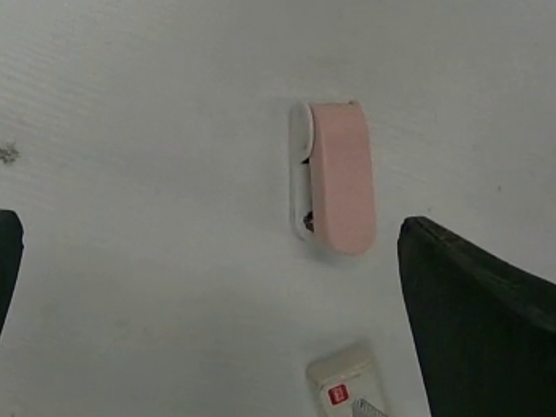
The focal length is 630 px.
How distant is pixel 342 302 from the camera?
305mm

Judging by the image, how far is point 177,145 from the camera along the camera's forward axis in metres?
0.269

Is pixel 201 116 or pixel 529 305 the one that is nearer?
pixel 529 305

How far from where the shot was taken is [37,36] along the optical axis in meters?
0.244

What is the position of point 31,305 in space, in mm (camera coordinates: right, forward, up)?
(-105, 262, -41)

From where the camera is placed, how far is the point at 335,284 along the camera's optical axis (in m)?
0.303

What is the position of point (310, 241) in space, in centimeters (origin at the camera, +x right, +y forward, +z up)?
(1.4, 29.4, -1.5)

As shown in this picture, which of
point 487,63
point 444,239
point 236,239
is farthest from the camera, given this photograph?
point 487,63

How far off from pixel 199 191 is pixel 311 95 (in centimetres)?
6.7

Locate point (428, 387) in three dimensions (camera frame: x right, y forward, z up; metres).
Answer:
(0.031, 0.135, -0.036)

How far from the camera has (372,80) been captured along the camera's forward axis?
291 millimetres

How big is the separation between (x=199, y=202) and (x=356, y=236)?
70 mm

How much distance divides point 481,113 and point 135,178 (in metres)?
0.170

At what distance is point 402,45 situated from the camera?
0.293 meters

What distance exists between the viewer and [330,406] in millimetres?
296

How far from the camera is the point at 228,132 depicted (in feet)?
0.901

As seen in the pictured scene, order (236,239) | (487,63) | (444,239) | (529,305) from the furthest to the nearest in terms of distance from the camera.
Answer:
1. (487,63)
2. (236,239)
3. (444,239)
4. (529,305)

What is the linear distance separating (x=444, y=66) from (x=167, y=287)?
0.545ft

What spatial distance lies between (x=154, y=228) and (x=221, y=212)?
3.1 cm

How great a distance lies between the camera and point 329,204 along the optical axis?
0.840 ft

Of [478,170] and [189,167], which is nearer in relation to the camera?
[189,167]

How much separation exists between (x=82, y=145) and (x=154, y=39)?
54 mm
